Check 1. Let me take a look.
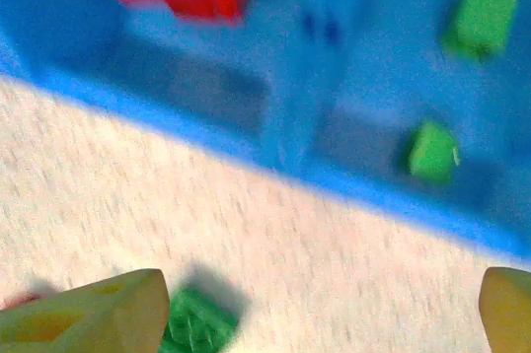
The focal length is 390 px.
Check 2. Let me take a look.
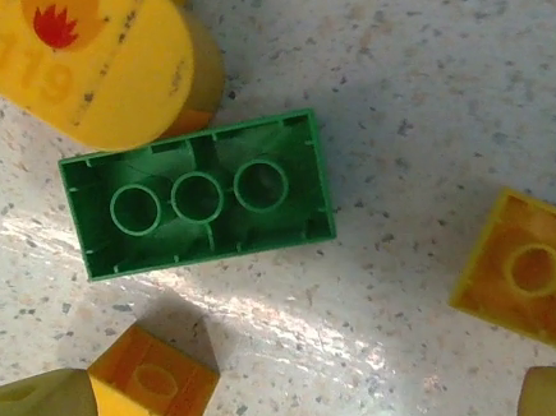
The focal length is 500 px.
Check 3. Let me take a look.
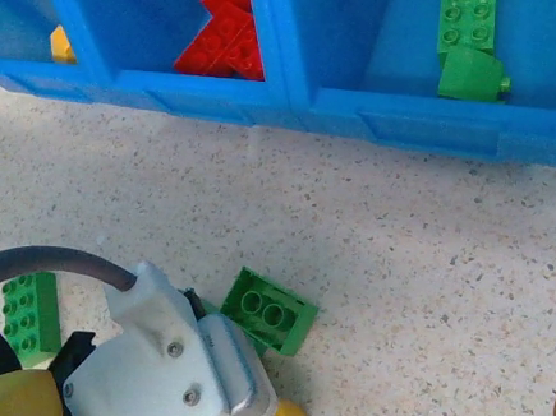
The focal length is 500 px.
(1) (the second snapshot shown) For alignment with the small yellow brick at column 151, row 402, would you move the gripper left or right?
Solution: left
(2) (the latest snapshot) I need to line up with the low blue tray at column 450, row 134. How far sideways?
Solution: right 7.4cm
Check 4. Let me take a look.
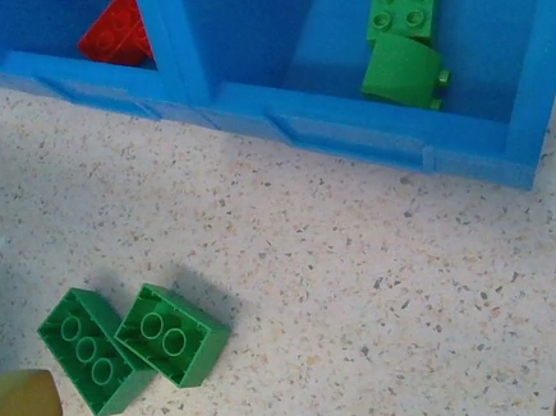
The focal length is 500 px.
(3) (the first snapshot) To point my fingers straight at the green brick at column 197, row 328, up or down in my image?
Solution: down
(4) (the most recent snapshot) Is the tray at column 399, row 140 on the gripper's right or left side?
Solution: right
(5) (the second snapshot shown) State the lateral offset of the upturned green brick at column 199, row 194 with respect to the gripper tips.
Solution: left 2.7cm
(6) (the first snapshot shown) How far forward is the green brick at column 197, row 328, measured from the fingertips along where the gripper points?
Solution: about 9.4cm
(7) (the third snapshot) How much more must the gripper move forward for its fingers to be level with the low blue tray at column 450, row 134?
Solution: about 17.3cm
